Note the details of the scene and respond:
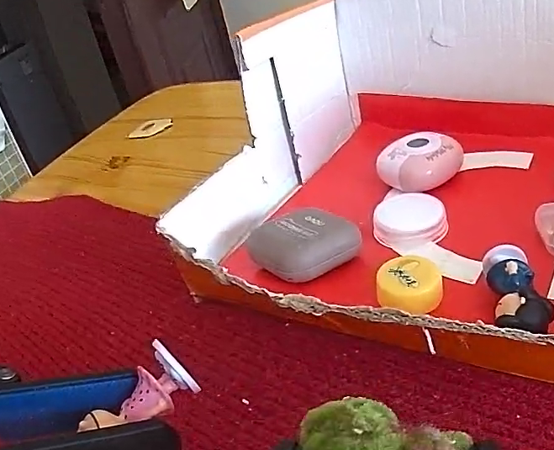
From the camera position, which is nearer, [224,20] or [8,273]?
[8,273]

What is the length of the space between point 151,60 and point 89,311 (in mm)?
1150

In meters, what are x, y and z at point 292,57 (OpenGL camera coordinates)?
(0.006, 0.113, -0.340)

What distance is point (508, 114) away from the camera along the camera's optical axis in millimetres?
313

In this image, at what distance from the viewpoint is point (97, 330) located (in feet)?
0.903

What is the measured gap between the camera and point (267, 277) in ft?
0.878

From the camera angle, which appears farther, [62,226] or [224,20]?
[224,20]

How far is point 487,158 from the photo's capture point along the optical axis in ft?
1.016

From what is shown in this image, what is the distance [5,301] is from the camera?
32.5cm

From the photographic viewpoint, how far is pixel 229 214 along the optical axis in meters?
0.301

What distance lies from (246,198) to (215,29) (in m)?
1.153

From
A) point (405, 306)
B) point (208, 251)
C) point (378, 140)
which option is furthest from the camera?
point (378, 140)

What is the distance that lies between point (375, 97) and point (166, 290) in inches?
7.81

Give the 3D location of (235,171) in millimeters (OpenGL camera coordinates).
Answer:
(-24, 32, -303)

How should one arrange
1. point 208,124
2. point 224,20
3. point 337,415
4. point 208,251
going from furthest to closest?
1. point 224,20
2. point 208,124
3. point 208,251
4. point 337,415

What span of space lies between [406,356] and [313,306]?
0.045m

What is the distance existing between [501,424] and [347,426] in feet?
0.312

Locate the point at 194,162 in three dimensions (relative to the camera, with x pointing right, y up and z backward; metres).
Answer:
(-0.072, 0.055, -0.451)

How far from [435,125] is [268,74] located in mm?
121

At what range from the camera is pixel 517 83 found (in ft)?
0.987

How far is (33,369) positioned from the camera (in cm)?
25.7

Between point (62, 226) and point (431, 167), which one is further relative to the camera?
point (62, 226)

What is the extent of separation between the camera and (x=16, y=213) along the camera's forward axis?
46.4 cm
